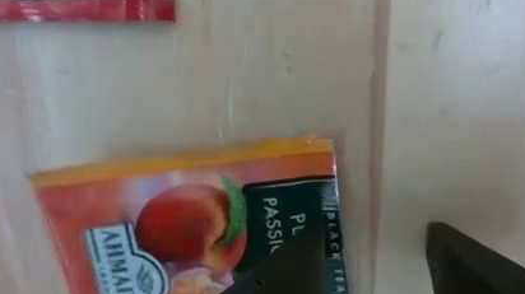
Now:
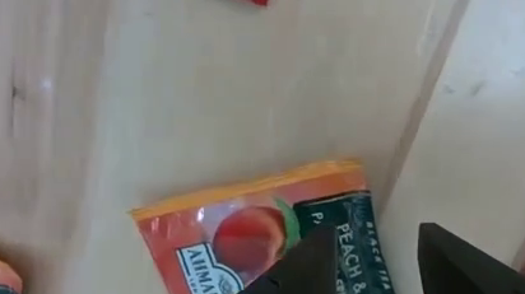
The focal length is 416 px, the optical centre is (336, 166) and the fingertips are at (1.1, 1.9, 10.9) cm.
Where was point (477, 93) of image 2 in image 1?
[438, 44]
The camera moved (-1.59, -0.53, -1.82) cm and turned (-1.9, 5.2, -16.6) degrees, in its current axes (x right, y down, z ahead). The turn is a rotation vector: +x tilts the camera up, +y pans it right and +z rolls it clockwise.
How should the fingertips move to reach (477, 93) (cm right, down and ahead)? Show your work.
In image 1: (438, 44)
Lens distortion: small
Without the rotation = (438, 44) rotated by (1.9, -5.2, 16.6) degrees = (432, 60)
Parallax in x = 432 − 477 = -45 px
Pixels from centre = 432 − 336 = 96 px
Depth = (focal length × move right − pixels from centre × move ahead) / parallax = (416 × (-1.59) − 96 × (-1.82)) / (-45) = (-661.44 − (-174.72)) / (-45) = -486.72 / (-45) = 10.8 cm
Right of the camera = (x − centre x) × depth / focal length = (477 − 336) × 10.8 / 416 = 3.7 cm
Down from the camera = (y − centre y) × depth / focal length = (93 − 166) × 10.8 / 416 = -1.9 cm
Offset = (right, down, depth) − fingertips = (3.7, -1.9, 10.8) − (1.1, 1.9, 10.9) = (2.6, -3.8, -0.1) cm
If I closed now, would that point be between the fingertips? no
